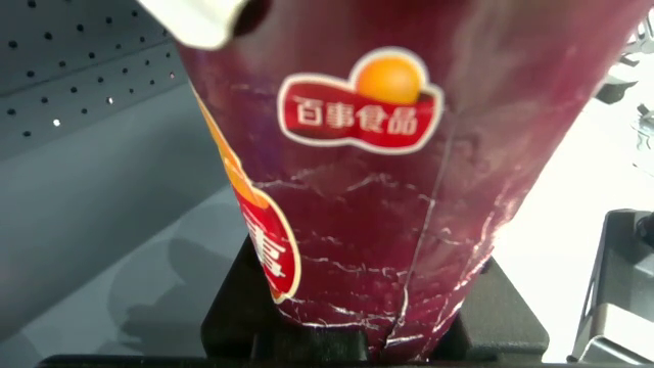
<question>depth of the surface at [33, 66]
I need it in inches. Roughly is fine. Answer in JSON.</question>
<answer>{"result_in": 10}</answer>
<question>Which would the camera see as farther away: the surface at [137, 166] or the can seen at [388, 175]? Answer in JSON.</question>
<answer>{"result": "surface at [137, 166]"}</answer>
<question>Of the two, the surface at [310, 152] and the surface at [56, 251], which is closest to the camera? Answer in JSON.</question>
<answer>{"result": "surface at [310, 152]"}</answer>
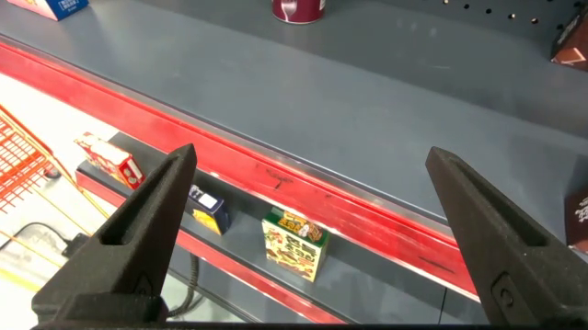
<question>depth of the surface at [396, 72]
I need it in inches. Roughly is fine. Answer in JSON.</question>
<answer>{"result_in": 12}</answer>
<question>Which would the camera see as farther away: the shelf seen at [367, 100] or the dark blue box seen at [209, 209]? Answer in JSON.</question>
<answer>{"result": "dark blue box"}</answer>
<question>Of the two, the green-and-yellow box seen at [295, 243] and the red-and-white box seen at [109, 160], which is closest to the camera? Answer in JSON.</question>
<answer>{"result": "green-and-yellow box"}</answer>
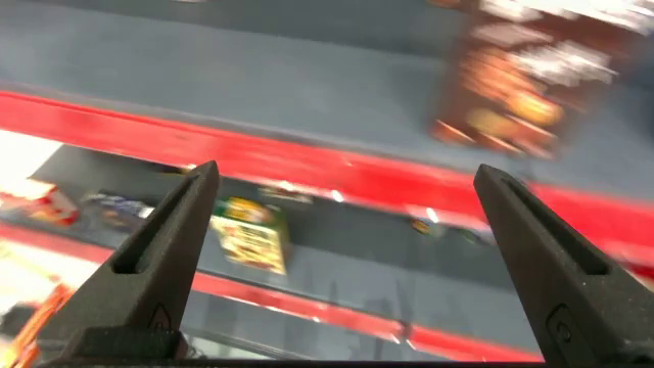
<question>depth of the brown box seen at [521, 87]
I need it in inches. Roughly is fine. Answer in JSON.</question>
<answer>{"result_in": 8}</answer>
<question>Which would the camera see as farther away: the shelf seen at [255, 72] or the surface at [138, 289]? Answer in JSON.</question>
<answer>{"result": "shelf seen at [255, 72]"}</answer>
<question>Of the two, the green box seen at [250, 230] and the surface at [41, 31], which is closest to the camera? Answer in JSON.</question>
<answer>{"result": "surface at [41, 31]"}</answer>
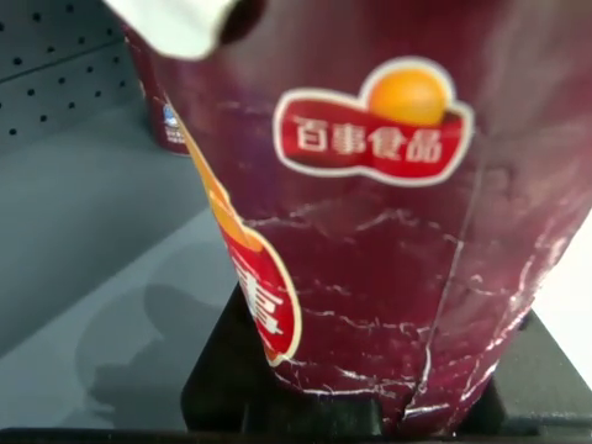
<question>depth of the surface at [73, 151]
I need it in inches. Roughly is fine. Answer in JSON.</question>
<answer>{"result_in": 13}</answer>
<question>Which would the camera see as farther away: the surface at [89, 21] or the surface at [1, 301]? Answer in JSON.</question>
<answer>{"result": "surface at [89, 21]"}</answer>
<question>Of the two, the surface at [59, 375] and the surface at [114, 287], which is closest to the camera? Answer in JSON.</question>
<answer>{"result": "surface at [59, 375]"}</answer>
